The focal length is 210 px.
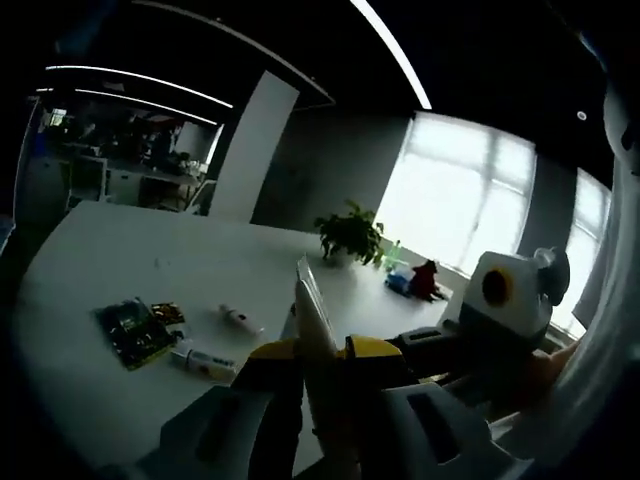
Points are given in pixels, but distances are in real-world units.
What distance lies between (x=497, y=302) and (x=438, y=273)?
228.1 cm

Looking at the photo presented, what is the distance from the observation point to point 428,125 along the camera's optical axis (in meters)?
2.29

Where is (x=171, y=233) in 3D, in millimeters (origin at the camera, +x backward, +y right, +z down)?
(-683, -609, -24)

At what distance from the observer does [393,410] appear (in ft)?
0.14

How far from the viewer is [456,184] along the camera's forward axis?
81.49 inches

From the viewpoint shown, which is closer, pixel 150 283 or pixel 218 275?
pixel 150 283

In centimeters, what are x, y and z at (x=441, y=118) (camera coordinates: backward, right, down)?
(-214.6, 154.8, -159.8)

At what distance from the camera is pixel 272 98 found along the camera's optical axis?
2.51 meters

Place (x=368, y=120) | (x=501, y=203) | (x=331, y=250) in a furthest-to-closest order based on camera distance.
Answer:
1. (x=368, y=120)
2. (x=501, y=203)
3. (x=331, y=250)

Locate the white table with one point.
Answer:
(120,250)

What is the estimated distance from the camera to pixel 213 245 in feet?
2.49

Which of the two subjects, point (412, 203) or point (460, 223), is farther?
point (412, 203)

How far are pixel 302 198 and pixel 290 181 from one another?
465 millimetres

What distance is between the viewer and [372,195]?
269.1cm

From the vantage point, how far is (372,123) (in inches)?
108.30

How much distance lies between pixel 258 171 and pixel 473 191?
289.2 centimetres

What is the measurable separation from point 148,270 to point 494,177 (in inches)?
112.97

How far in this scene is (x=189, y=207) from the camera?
1612mm
